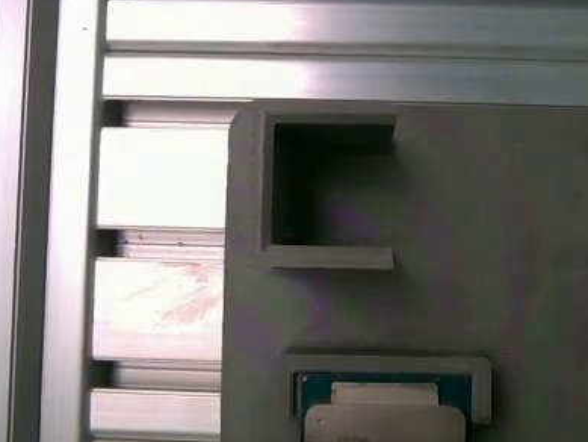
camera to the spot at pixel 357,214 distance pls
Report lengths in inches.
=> 6.8 in
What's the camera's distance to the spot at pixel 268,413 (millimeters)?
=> 172 mm
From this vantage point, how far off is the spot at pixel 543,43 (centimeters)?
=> 17.6 cm
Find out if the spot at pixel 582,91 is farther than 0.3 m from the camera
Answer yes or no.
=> no
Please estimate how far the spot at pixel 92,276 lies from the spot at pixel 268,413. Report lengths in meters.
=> 0.068 m
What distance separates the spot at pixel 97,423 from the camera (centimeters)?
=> 18.6 cm
